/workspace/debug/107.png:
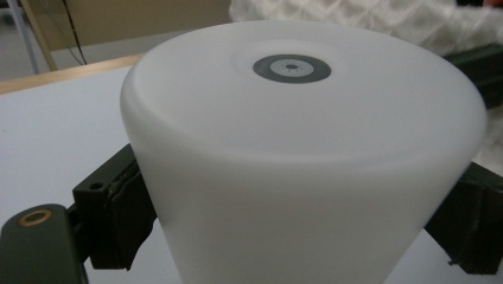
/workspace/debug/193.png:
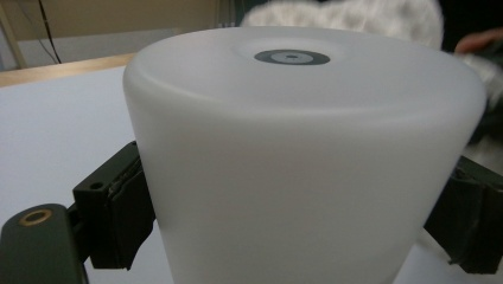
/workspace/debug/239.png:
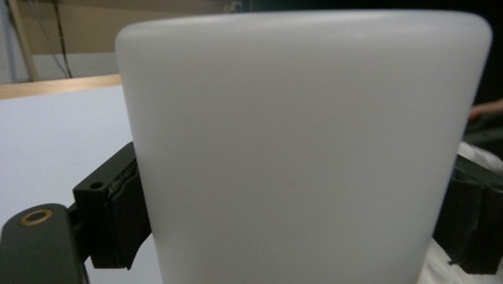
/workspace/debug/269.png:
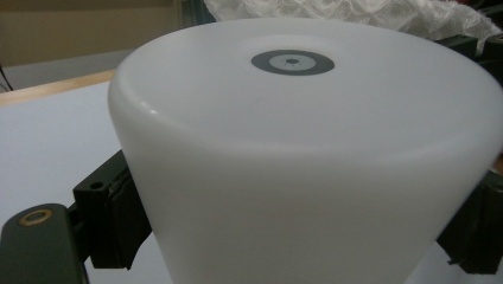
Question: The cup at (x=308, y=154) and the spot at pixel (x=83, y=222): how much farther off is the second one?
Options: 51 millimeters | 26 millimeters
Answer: 26 millimeters

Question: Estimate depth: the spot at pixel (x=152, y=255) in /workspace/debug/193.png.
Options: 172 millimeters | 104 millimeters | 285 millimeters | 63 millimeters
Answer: 172 millimeters

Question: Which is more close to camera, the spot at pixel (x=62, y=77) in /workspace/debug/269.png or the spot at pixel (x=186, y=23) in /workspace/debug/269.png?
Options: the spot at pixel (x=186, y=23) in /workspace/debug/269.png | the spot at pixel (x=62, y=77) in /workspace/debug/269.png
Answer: the spot at pixel (x=62, y=77) in /workspace/debug/269.png

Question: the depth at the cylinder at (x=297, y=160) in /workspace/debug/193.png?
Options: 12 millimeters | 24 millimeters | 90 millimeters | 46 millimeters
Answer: 46 millimeters

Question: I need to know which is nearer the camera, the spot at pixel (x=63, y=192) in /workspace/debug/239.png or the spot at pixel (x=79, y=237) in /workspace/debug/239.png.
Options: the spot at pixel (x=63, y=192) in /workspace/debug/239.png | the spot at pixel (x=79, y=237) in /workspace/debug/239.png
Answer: the spot at pixel (x=79, y=237) in /workspace/debug/239.png

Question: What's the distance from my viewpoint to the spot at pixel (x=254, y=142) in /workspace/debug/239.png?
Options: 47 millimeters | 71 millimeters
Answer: 47 millimeters

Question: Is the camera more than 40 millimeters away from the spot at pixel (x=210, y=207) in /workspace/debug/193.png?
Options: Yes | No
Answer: Yes

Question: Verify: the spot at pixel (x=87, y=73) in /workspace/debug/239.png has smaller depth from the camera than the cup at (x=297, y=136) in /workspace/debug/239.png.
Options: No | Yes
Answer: No

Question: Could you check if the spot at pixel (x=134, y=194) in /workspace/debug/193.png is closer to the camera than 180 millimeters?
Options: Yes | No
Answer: Yes

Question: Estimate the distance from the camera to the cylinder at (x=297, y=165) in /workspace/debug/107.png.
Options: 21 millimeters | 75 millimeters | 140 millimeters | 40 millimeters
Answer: 40 millimeters

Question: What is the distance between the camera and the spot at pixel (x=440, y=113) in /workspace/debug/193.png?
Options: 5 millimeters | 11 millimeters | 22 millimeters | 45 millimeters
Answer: 45 millimeters

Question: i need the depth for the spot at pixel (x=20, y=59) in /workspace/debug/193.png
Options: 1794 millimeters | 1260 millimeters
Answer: 1260 millimeters

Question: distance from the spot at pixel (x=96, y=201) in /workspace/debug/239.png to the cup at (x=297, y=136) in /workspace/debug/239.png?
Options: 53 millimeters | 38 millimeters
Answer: 53 millimeters

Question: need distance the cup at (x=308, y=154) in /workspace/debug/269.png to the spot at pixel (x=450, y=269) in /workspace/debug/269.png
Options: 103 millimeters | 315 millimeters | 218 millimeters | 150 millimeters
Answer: 218 millimeters

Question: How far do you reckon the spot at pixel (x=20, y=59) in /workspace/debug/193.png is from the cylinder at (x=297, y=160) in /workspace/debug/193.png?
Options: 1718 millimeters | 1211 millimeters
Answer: 1718 millimeters

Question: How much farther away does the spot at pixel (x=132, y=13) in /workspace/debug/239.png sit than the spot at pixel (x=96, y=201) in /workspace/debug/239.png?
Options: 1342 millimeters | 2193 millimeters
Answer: 1342 millimeters

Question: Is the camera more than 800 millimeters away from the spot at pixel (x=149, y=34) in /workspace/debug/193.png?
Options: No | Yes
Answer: Yes

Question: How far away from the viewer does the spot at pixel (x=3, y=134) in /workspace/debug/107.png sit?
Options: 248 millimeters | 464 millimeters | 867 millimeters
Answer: 248 millimeters

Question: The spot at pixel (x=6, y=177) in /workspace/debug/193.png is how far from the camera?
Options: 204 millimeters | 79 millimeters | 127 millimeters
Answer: 204 millimeters

